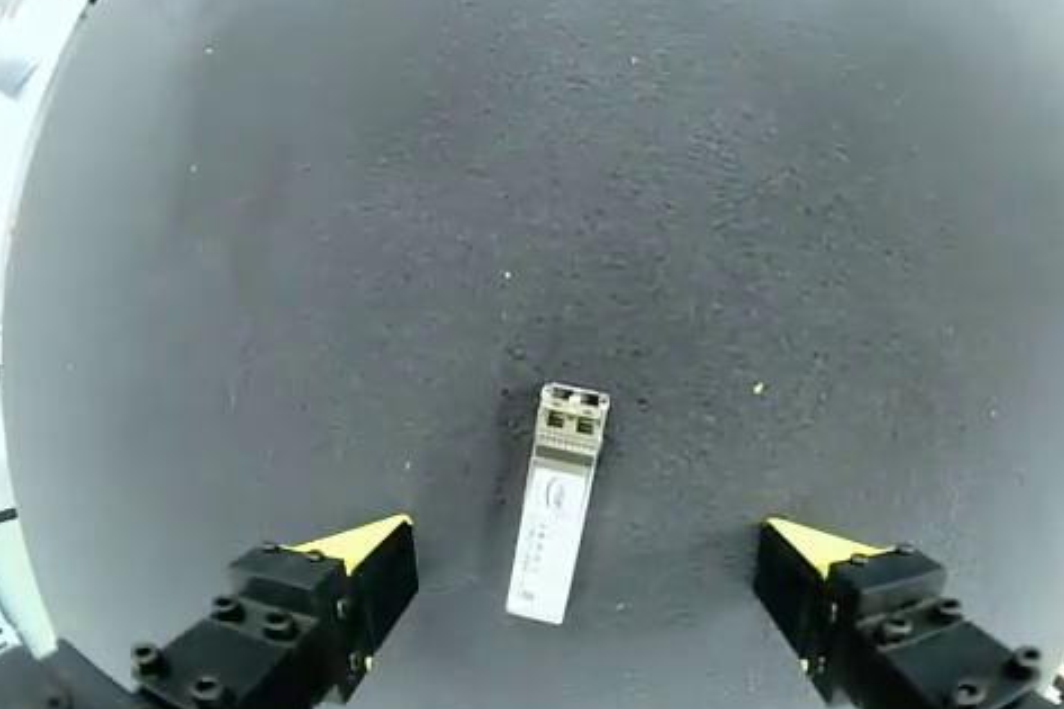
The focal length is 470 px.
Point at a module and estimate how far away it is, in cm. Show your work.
Location: (554, 500)
Edges: (523, 498), (587, 509)
Apparent size = √((587 − 523)² + (509 − 498)²) = 65 px
Real size ≈ 1.4 cm
Distance = focal length × real size / apparent size = 470 × 1.4 / 65 = 10.1 cm
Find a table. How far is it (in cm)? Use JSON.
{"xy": [745, 140], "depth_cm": 10.0}
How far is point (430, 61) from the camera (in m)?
0.105
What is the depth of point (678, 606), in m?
0.101
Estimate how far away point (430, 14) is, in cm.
10.5
